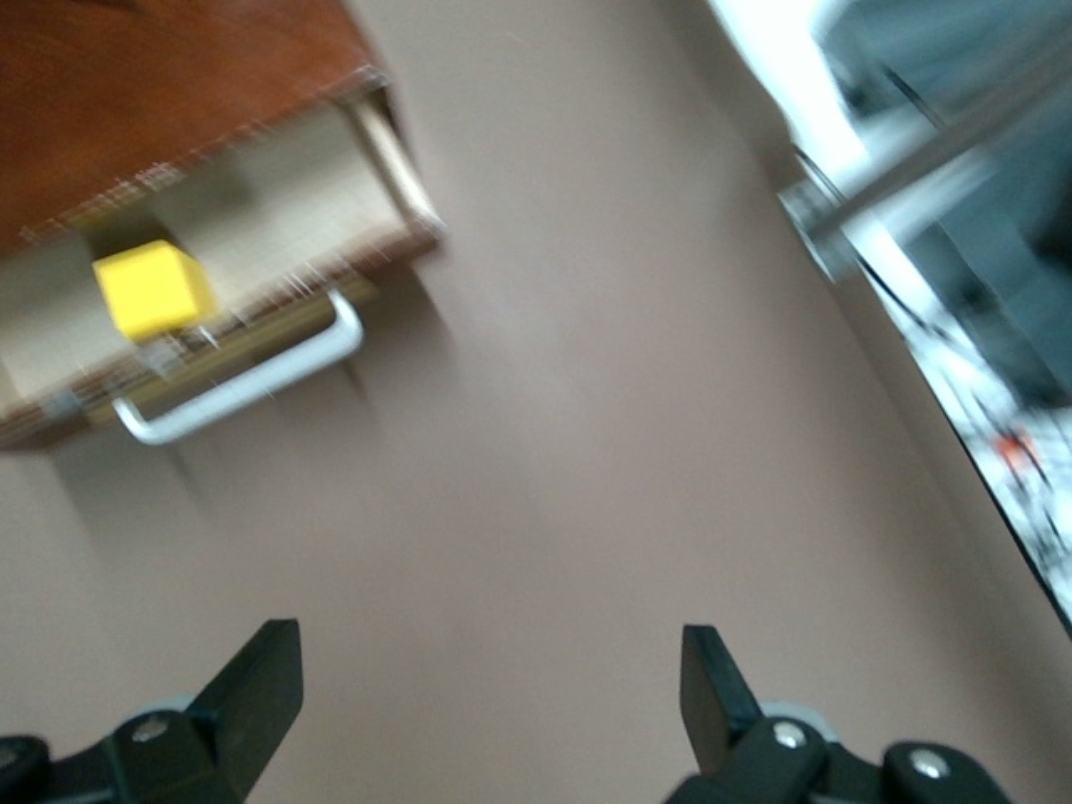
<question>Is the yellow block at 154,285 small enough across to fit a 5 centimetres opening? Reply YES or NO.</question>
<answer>NO</answer>
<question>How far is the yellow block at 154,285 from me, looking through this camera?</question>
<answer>It's about 410 millimetres away.</answer>
